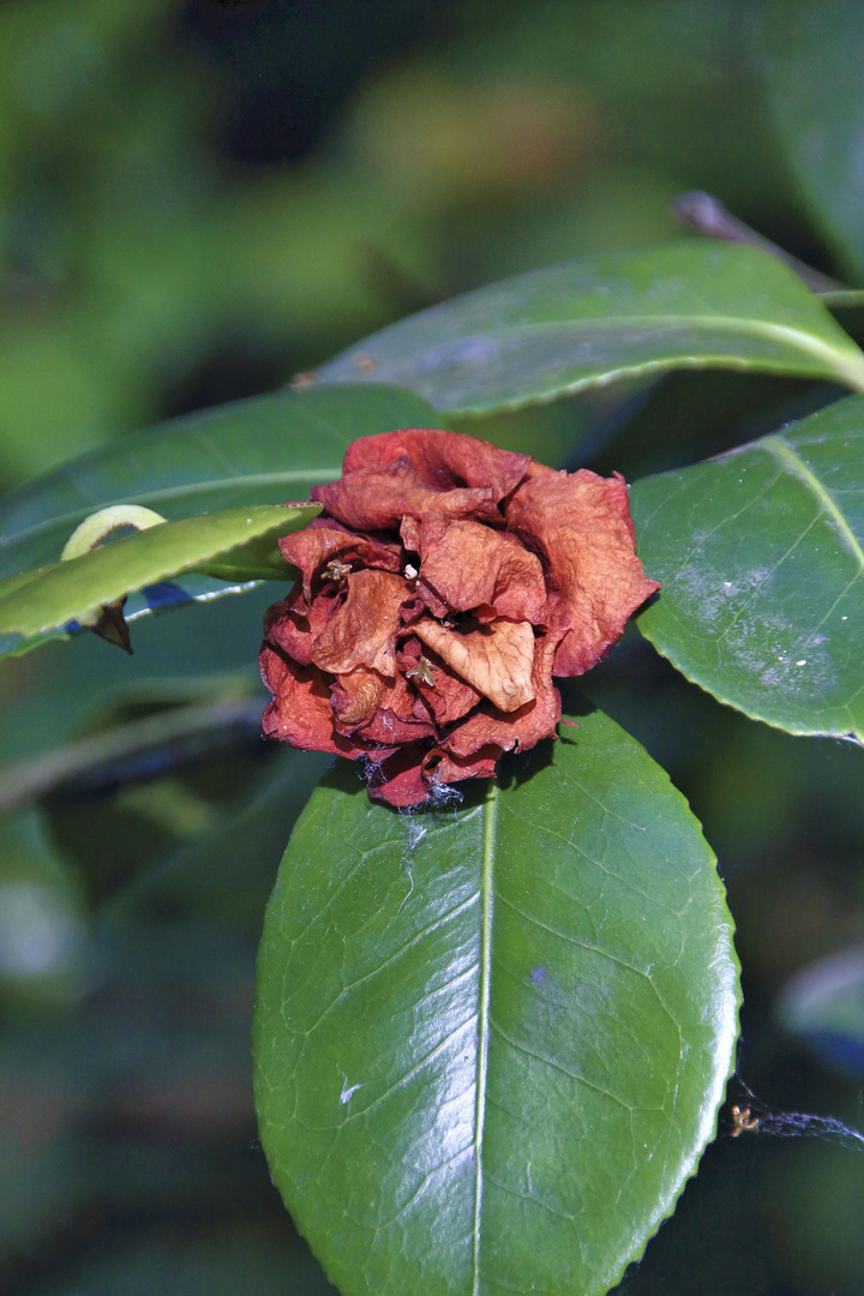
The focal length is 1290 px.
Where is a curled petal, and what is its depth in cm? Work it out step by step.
Location: (582, 559)
Edge pixels: (567, 473), (600, 658)
Apparent size = sqrt((600 - 567)^2 + (658 - 473)^2) = 188 px
Actual size ≈ 1.8 cm
Distance = focal length * actual size / apparent size = 1290 * 1.8 / 188 = 12.4 cm
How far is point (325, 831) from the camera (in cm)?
14.2
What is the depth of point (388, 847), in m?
0.138
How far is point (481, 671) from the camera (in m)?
0.119
